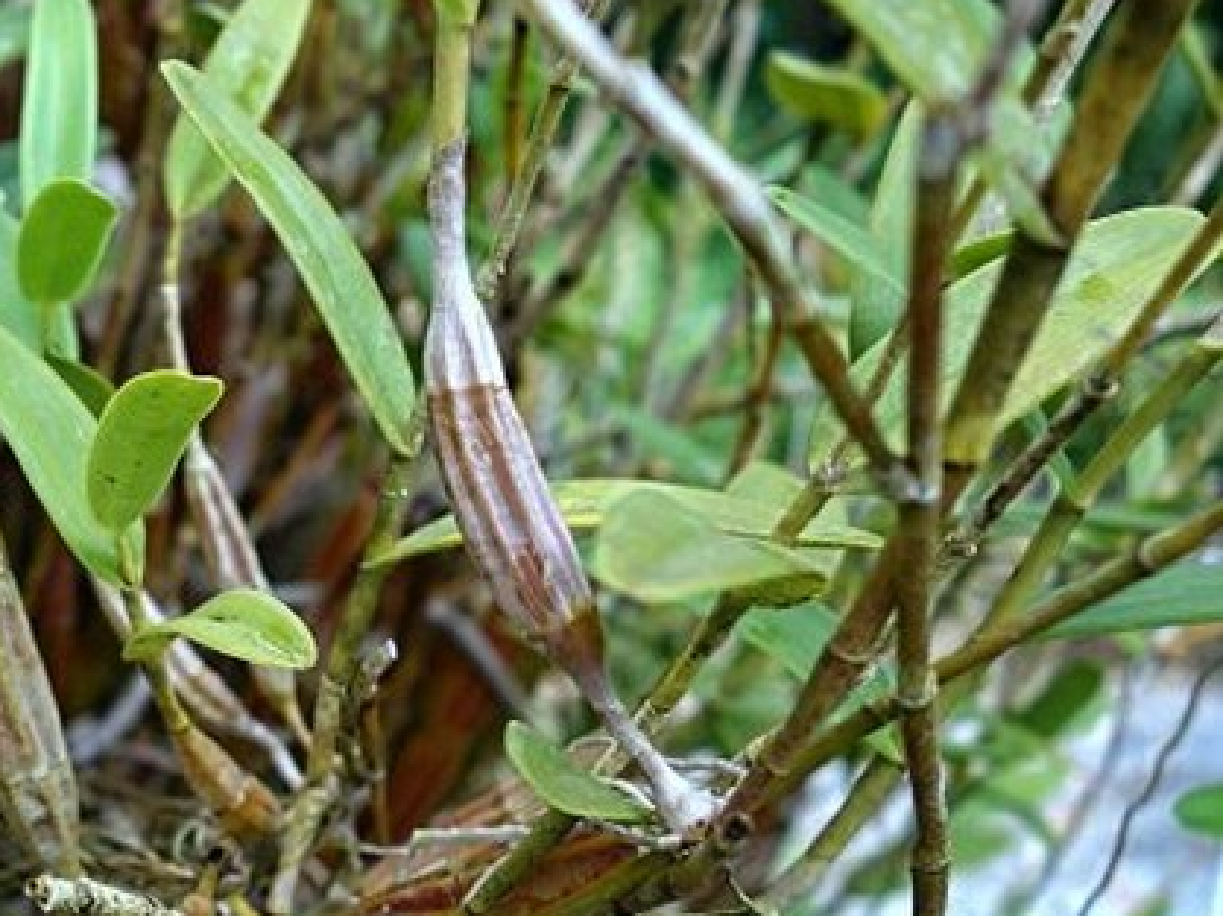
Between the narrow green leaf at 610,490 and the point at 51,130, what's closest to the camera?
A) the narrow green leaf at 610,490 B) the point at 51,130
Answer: A
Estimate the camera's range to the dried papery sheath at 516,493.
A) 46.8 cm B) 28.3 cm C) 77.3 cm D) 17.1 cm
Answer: A
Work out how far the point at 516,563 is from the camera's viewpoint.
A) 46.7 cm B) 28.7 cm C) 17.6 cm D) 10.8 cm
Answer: A
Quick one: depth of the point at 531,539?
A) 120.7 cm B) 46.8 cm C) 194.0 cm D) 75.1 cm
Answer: B
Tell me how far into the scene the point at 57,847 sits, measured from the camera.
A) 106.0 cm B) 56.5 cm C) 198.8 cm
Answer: B
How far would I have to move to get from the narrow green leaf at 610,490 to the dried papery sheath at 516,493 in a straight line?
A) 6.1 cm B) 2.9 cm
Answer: A
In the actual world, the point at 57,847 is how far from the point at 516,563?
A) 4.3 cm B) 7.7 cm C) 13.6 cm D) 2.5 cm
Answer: C
